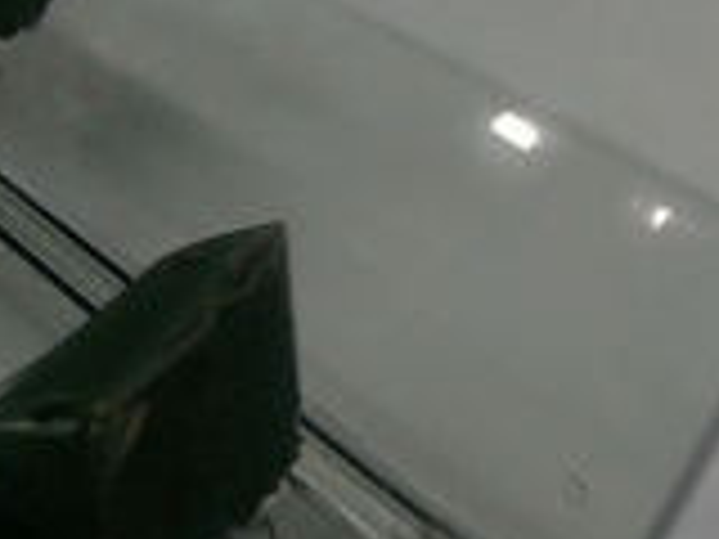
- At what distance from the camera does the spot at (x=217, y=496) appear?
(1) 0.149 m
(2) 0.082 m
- (2)
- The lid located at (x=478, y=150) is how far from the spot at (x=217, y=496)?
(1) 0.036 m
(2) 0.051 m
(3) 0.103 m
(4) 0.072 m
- (3)
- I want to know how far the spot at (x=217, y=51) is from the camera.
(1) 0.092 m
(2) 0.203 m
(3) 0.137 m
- (2)
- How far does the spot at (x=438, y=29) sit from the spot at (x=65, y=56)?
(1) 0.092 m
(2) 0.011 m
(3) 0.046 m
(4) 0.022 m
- (1)
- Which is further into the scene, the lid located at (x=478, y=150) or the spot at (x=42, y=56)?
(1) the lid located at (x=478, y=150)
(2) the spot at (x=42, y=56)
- (2)
